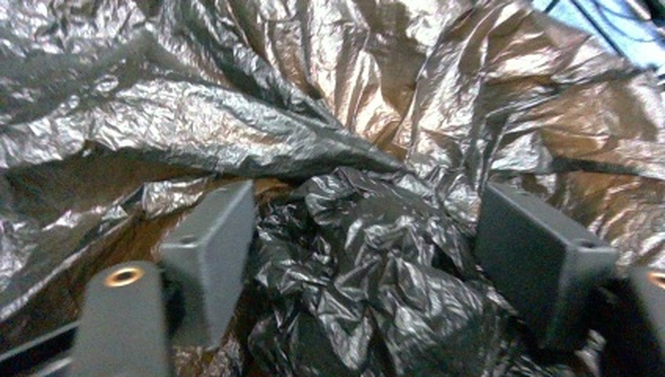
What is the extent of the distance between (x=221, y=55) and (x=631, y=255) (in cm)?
16.8

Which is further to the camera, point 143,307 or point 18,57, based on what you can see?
point 18,57

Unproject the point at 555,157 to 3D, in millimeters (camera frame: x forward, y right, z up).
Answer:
(149, 99, 13)

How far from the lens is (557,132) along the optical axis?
5.85 inches

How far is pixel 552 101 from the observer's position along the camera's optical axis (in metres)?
0.149

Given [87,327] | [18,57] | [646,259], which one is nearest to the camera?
[87,327]

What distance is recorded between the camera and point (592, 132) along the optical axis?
0.490 feet

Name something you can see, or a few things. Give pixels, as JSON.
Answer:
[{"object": "bag", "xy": [314, 102]}]

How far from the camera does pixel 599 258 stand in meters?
0.063

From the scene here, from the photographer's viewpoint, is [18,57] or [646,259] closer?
[18,57]

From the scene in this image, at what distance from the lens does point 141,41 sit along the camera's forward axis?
0.335ft

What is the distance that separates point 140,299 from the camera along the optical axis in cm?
5.2

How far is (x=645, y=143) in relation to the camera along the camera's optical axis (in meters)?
0.146

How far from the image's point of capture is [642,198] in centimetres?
14.2

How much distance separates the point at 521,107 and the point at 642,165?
5.7 centimetres

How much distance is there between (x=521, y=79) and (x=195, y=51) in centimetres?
12.6

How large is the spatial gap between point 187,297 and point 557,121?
0.527 feet

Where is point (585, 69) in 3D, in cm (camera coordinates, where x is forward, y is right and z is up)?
(14.7, 11.0, 5.1)
